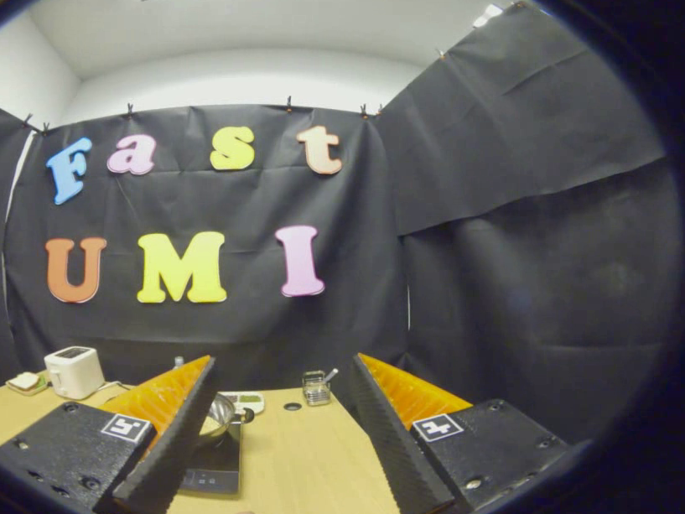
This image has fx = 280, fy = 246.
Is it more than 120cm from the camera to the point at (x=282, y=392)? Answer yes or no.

No.

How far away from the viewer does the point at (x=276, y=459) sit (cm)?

~39.6cm.

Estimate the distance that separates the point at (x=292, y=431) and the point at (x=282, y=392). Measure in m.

~0.271m.

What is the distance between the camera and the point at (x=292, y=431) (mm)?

~533mm.

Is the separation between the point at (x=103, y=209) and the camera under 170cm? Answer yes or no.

Yes.

